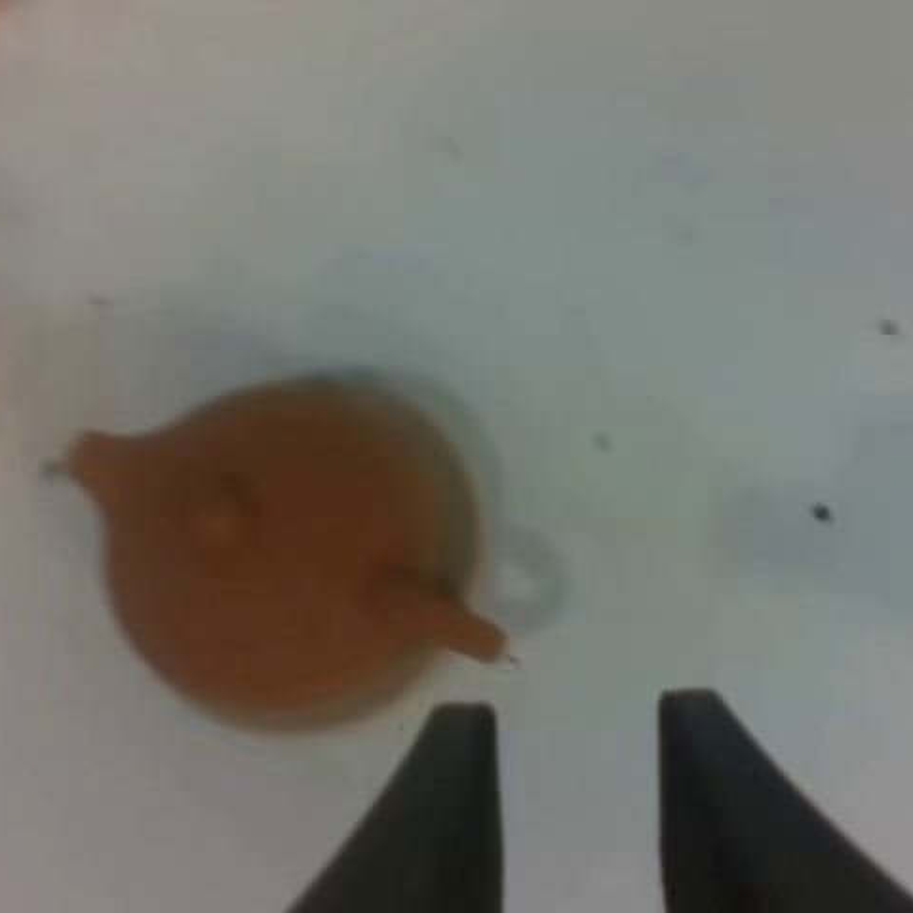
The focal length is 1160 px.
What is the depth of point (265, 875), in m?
0.333
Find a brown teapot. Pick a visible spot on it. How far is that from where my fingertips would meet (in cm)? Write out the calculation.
Where the fingertips would meet: pixel (552, 746), depth ≈ 12.0 cm
Brown teapot: pixel (278, 518), depth ≈ 29.2 cm
Forward = object depth − fingertip depth = 29.2 − 12.0 = 17.2 cm
Right of the fingertips ≈ -6.5 cm
Down from the fingertips ≈ -1.5 cm
Total distance = √(forward² + right² + down²) = √(17.2² + (-6.5)² + (-1.5)²) = 18.4 cm
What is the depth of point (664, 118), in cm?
37.2
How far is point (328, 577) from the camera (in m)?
0.294
